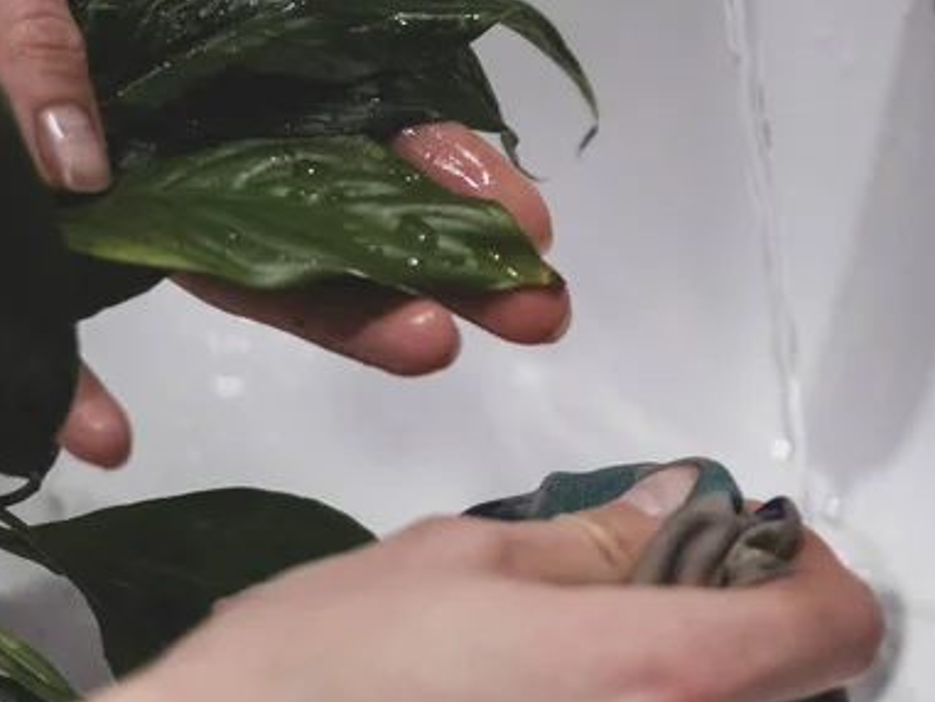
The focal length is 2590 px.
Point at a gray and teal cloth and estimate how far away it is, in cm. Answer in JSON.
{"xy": [695, 548], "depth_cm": 56.5}
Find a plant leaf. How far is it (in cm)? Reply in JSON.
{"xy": [268, 1], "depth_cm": 66.2}
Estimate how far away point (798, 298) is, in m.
0.948
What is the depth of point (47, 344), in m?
0.584
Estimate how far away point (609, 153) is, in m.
0.970
